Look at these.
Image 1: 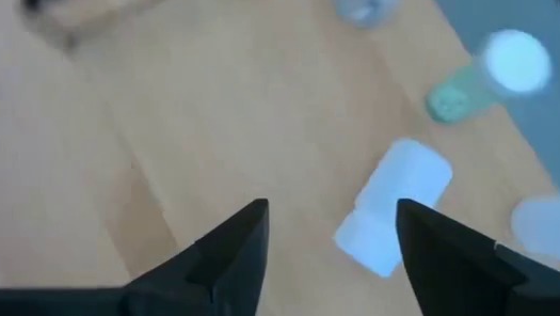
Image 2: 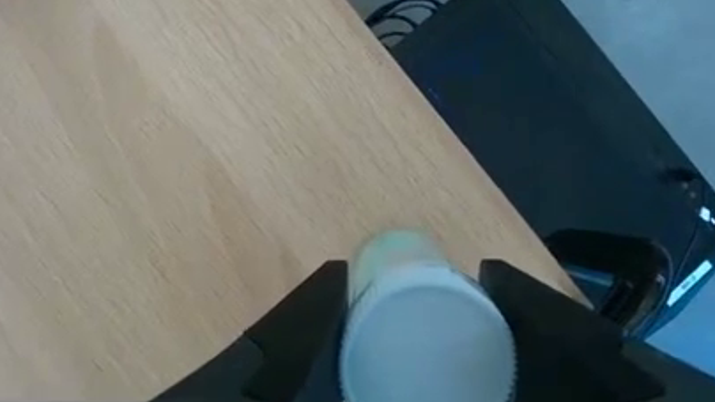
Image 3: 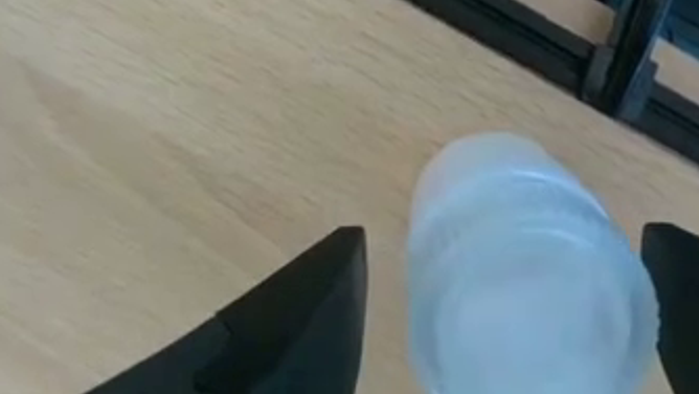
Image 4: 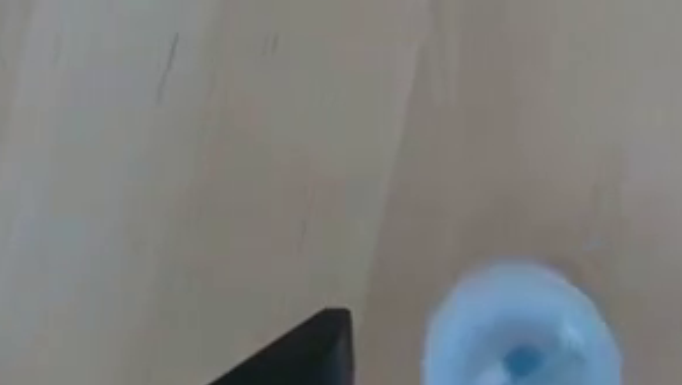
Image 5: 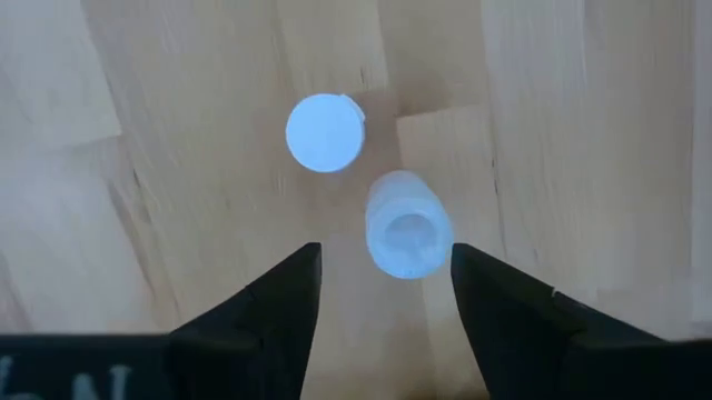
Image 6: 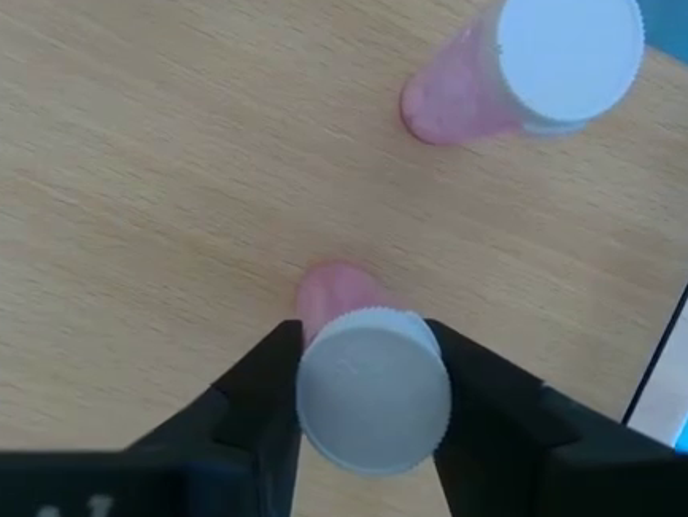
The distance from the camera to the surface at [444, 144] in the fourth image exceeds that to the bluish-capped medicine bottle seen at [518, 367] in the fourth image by 2.4 inches.
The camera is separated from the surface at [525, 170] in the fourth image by 6.9 inches.
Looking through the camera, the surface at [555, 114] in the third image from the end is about 6.9 inches away.
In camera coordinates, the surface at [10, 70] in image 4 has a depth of 7.7 inches.
